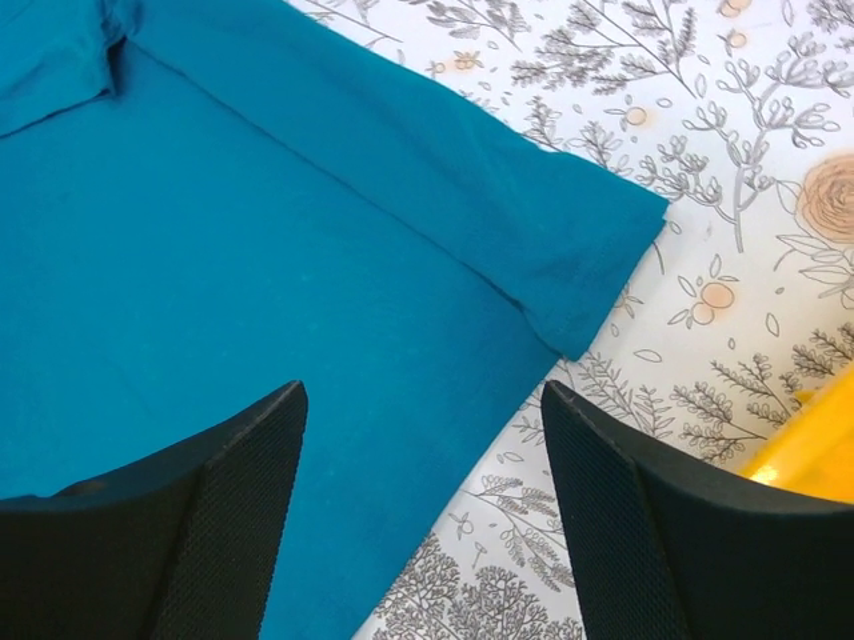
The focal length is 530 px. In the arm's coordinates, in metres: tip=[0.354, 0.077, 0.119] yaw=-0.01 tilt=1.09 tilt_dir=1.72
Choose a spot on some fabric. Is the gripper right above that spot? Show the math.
Fabric: pixel (206, 246)
Where the gripper would land: (490, 407)
Gap right in the picture ≈ -0.171 m
Gap up in the picture ≈ 0.097 m
Picture right, in the arm's axes = (cos(yaw), sin(yaw)) = (cos(-0.01), sin(-0.01)) = (1.000, -0.010)
Picture up, in the arm's axes = (-sin(yaw), cos(yaw)) = (0.010, 1.000)
Move = gap right * picture right + gap up * picture up = -0.171 * (1.000, -0.010) + 0.097 * (0.010, 1.000) = (-0.170, 0.099) m
Goal = tip + move = (0.354, 0.077) + (-0.170, 0.099) = (0.184, 0.176) m
Distance to move = sqrt((-0.170)^2 + 0.099^2) = 0.197 m
Lined up (within 0.02 m)? 0.197 >= 0.02, so no
